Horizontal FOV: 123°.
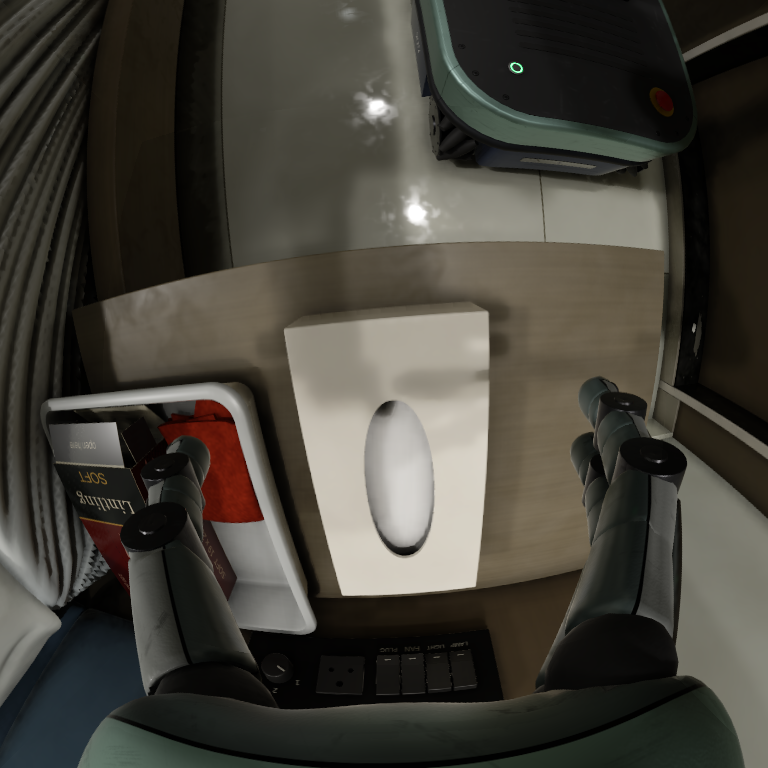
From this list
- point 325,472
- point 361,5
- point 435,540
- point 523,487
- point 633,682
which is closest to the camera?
point 633,682

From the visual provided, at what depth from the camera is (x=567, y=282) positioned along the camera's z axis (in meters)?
0.247

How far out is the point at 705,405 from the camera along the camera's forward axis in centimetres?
53.0

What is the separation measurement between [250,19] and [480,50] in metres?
0.553

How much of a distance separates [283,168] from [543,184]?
488 millimetres

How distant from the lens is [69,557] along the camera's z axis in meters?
0.246

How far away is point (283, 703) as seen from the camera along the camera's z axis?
0.754ft

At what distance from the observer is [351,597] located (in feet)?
1.207

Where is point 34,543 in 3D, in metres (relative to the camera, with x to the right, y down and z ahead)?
(-0.351, 0.160, 0.210)

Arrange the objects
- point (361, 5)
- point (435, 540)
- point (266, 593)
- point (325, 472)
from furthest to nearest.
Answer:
point (361, 5) > point (266, 593) > point (435, 540) > point (325, 472)

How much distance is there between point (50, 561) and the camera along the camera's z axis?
22.3cm

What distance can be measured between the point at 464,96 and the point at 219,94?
1.689 feet

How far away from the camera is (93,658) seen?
214mm

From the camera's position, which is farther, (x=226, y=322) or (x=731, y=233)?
(x=731, y=233)

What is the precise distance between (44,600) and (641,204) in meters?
1.149

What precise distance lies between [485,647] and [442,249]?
365 millimetres

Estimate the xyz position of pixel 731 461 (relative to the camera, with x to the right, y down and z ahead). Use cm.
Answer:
(67.1, 15.0, 44.7)

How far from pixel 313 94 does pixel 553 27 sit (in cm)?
43.7

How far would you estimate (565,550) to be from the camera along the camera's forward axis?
1.125 feet

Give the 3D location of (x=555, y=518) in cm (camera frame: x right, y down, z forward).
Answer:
(17.8, 14.0, 32.5)

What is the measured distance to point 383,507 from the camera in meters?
0.276

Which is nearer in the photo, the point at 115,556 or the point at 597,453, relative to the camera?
the point at 597,453

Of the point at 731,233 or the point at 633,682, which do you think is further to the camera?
the point at 731,233
